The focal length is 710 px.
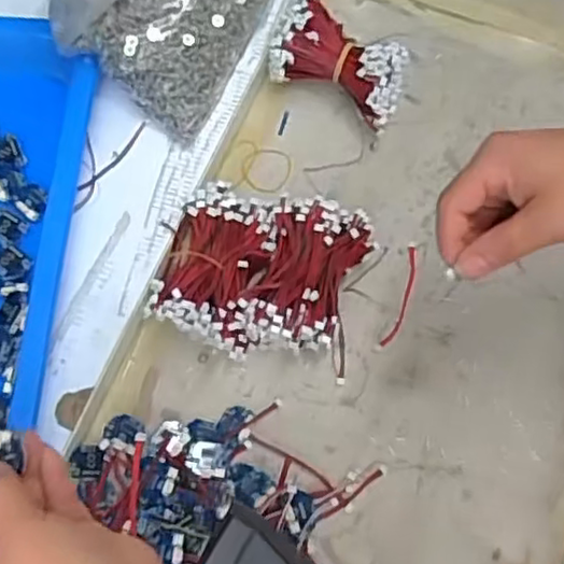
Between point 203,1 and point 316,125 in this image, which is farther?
point 316,125

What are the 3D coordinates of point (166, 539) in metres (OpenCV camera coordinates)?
(-0.074, 0.165, 0.457)

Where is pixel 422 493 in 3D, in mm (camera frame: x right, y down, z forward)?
(95, 144, 487)

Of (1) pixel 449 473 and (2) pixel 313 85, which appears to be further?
(2) pixel 313 85

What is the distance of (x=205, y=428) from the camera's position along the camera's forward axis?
494 mm

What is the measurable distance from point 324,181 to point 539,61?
0.657 ft

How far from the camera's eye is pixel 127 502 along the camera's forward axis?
0.471 metres

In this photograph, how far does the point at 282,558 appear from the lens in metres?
0.287

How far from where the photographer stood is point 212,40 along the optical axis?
0.499 meters

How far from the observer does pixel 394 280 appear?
1.731 ft

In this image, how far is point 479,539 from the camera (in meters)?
0.477

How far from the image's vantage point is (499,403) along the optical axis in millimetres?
499

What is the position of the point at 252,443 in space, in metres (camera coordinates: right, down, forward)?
(-0.021, 0.112, 0.494)

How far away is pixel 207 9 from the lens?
1.622 feet

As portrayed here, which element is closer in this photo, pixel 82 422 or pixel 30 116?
pixel 82 422

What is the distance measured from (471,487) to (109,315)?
275 millimetres

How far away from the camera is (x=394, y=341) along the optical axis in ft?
1.680

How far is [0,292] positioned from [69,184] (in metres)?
0.092

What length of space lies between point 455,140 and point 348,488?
27.1 cm

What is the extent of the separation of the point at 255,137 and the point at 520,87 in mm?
213

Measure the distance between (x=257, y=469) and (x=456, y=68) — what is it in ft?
1.148
